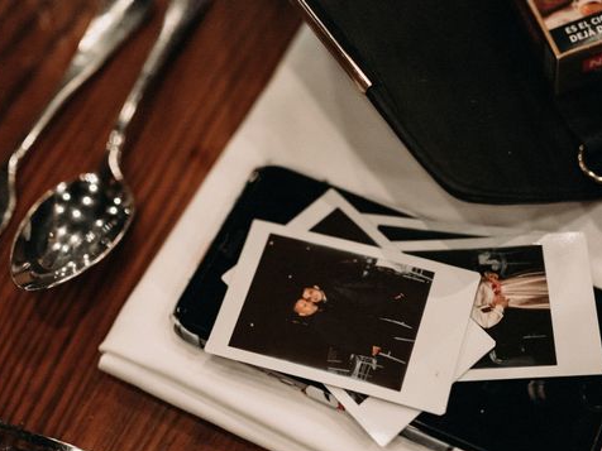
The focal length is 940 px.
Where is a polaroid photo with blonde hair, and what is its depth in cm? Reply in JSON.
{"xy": [529, 303], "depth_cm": 33.6}
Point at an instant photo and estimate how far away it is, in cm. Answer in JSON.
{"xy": [345, 315], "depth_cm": 34.0}
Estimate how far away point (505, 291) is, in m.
0.339
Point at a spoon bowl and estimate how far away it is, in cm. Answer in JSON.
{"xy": [71, 230], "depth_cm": 37.1}
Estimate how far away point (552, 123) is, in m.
0.340
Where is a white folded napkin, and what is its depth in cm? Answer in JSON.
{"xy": [282, 413], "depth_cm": 33.0}
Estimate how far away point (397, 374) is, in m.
0.328
